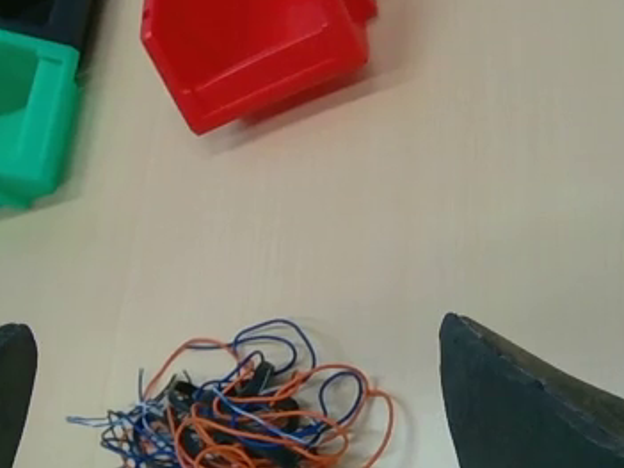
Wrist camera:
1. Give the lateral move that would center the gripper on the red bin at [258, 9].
right: 0.006 metres
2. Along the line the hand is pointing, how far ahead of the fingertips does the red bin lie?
0.348 metres
